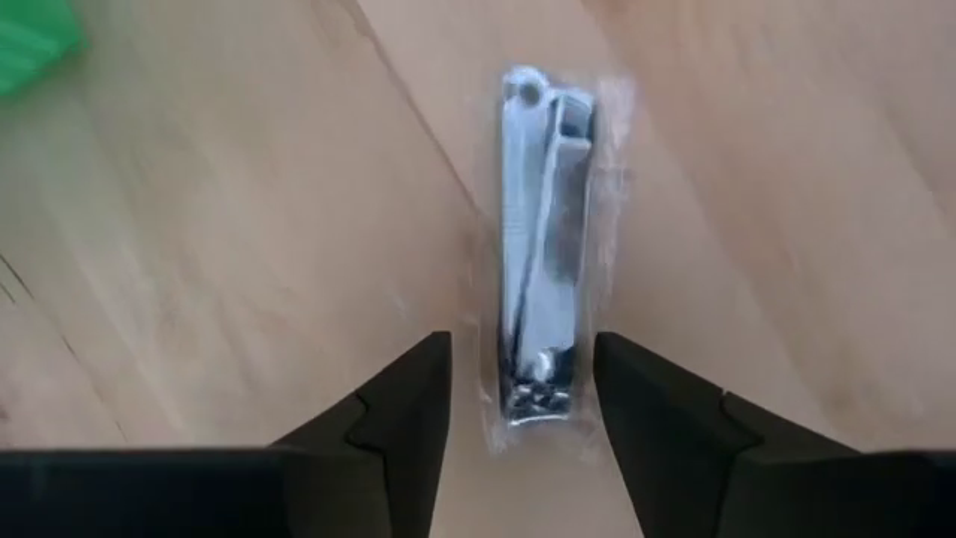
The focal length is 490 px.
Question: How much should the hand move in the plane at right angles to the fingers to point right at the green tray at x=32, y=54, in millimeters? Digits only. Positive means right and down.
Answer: -110, -65

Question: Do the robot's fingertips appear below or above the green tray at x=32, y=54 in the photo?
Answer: below

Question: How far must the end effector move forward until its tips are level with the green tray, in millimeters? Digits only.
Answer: 20

